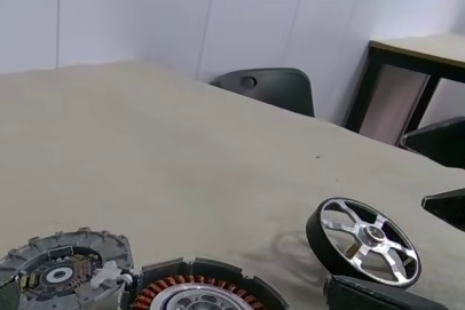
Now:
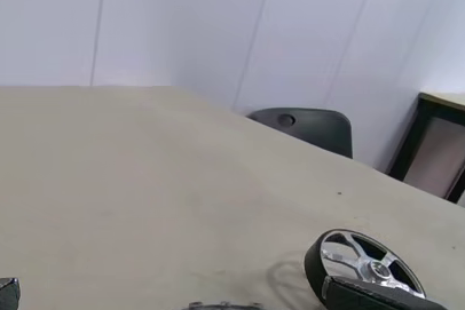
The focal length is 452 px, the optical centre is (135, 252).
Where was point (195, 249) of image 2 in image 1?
[201, 231]
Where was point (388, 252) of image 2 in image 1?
[379, 214]
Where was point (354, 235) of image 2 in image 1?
[347, 201]
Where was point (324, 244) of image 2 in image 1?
[323, 214]
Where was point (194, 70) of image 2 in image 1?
[155, 42]
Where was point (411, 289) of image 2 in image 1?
[403, 247]
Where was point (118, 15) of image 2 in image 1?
out of view
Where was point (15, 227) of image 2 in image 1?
[30, 232]
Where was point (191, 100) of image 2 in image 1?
[157, 73]
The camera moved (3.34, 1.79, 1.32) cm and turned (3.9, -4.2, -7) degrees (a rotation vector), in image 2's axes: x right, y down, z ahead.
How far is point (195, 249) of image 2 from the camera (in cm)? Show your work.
Same point in image 1: (201, 231)
Lens distortion: small
Without the rotation = (201, 231) rotated by (-3.9, 4.2, 7) degrees = (235, 272)
Shift in x = 235 - 195 = 40 px
Pixels from centre = 235 - 135 = 100 px
Depth = (focal length · move right - pixels from centre · move ahead) / shift = (452 · 3.34 - 100 · 1.32) / 40 = (1509.68 - 132) / 40 = 1377.68 / 40 = 34.4 cm
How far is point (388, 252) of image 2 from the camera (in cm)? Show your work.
Same point in image 1: (379, 214)
Lens distortion: small
Without the rotation = (379, 214) rotated by (-3.9, 4.2, 7) degrees = (424, 277)
Shift in x = 424 - 388 = 36 px
Pixels from centre = 424 - 135 = 289 px
Depth = (focal length · move right - pixels from centre · move ahead) / shift = (452 · 3.34 - 289 · 1.32) / 36 = (1509.68 - 381.48) / 36 = 1128.2 / 36 = 31.3 cm
